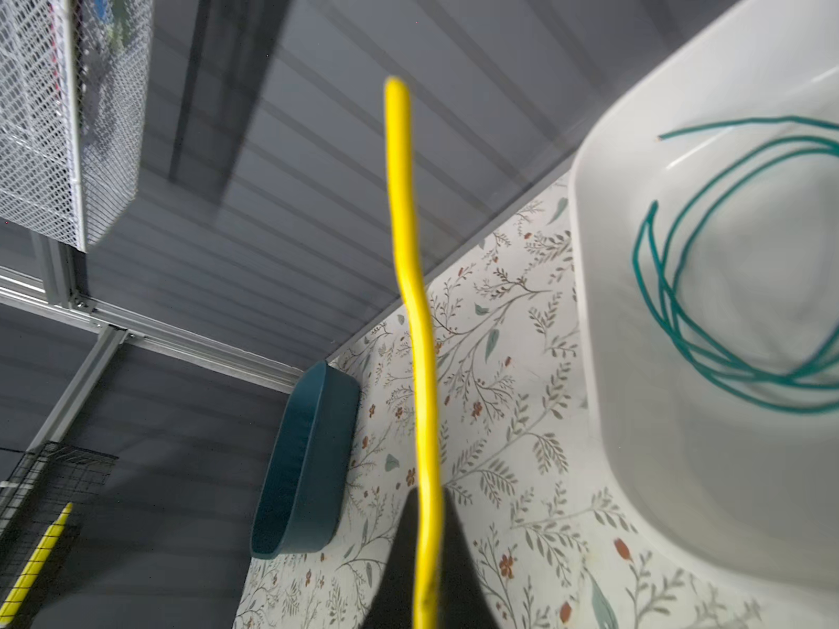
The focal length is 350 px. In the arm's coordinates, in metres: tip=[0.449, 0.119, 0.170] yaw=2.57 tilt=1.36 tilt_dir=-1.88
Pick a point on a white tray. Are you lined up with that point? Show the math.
White tray: at (654, 435)
Going straight down, the gripper lands at: (687, 575)
Gap right in the picture ≈ 0.021 m (as if seen from straight overhead; perspective puts the point's pixel left of the landing spot)
Gap up in the picture ≈ 0.048 m
Picture right, in the arm's axes = (cos(yaw), sin(yaw)) = (cos(2.57), sin(2.57)) = (-0.841, 0.541)
Picture up, in the arm's axes = (-sin(yaw), cos(yaw)) = (-0.541, -0.841)
Move = gap right × picture right + gap up × picture up = 0.021 × (-0.841, 0.541) + 0.048 × (-0.541, -0.841) = (-0.044, -0.029) m
Goal = tip + move = (0.449, 0.119) + (-0.044, -0.029) = (0.405, 0.090) m
Distance to move = √((-0.044)² + (-0.029)²) = 0.053 m
Lined up (within 0.02 m)? 0.053 ≥ 0.02, so no
